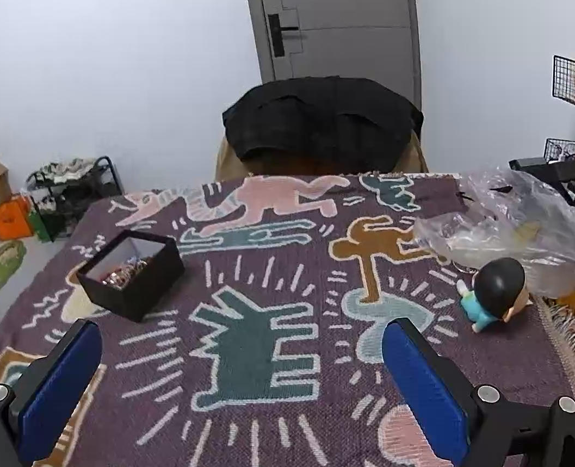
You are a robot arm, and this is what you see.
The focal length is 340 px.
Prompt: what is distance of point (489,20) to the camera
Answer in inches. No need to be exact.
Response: I'd estimate 33 in.

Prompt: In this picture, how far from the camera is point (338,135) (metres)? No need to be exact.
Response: I'd estimate 0.76 m.

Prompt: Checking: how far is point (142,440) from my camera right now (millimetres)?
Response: It's about 255 mm away.

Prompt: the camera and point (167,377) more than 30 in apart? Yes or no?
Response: No.

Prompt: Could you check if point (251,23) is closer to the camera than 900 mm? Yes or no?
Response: No.

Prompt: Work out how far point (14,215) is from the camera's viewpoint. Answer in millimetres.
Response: Roughly 1937 mm from the viewpoint.

